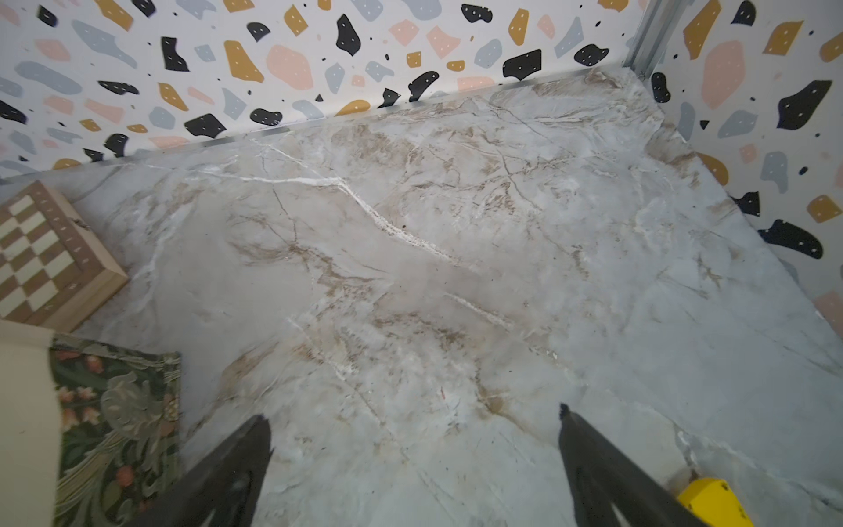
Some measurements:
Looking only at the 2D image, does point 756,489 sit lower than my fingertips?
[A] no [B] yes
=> [B]
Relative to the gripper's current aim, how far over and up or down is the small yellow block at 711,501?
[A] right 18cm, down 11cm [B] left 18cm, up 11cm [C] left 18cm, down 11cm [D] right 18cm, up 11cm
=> [A]
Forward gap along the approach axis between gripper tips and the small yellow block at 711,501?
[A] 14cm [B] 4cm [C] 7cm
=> [B]
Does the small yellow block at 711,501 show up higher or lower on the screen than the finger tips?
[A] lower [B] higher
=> [A]
